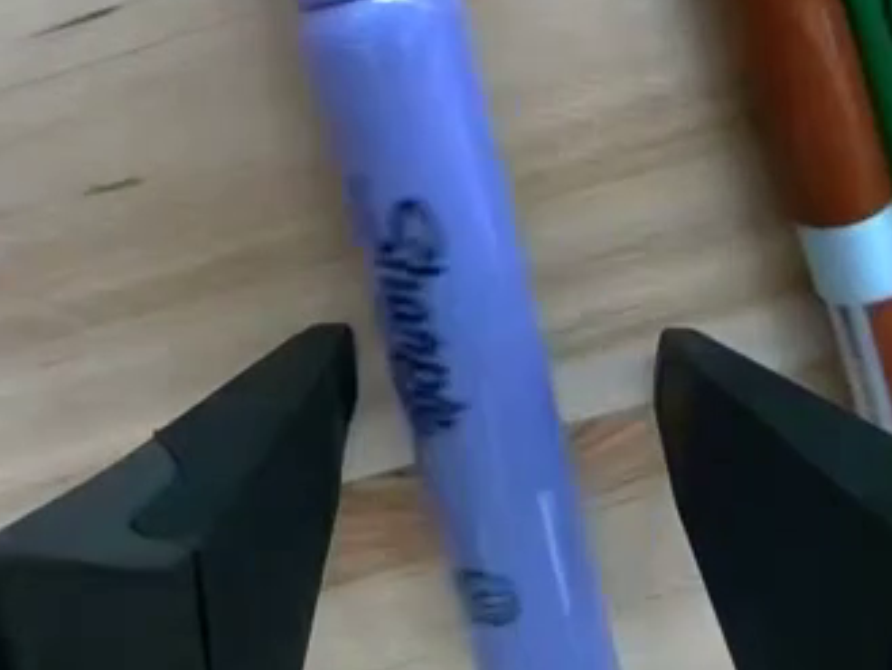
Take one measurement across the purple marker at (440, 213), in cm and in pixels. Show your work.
Real size ≈ 1.5 cm
Edges: (359, 233), (507, 198)
Apparent size = √((507 − 359)² + (233 − 198)²) = 152 px
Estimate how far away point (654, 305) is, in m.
0.106
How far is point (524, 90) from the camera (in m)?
0.096
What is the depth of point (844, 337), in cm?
10.2
